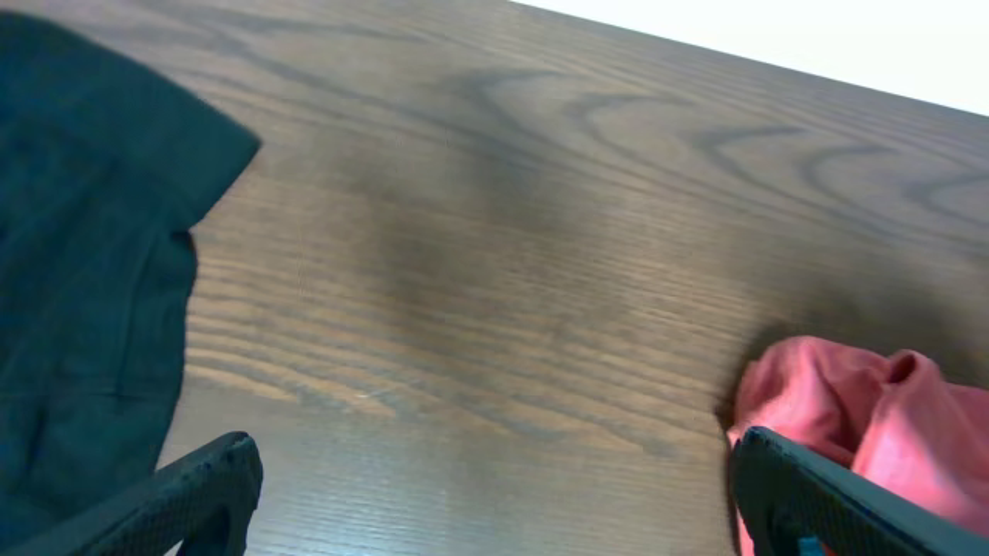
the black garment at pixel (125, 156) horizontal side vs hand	left
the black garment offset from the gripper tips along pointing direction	26 centimeters
